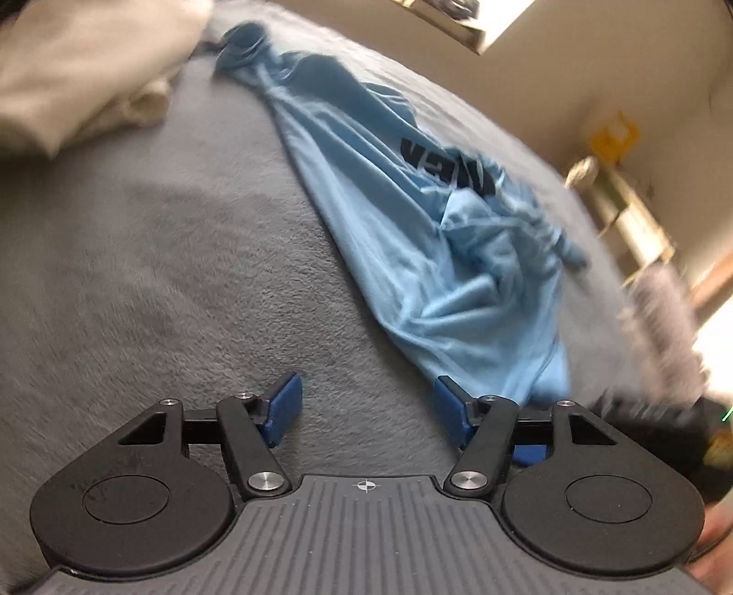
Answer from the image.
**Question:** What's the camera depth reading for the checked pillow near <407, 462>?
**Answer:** not in frame

